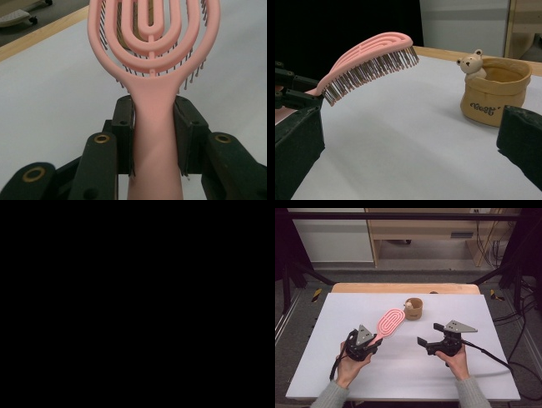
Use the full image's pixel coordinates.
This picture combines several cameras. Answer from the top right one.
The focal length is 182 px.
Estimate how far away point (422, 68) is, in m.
0.460
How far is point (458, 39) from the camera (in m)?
1.527
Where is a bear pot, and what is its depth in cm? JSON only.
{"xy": [494, 92], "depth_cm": 22.7}
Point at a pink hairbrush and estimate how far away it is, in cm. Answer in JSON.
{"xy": [370, 58], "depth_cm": 17.5}
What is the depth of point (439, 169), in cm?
22.7
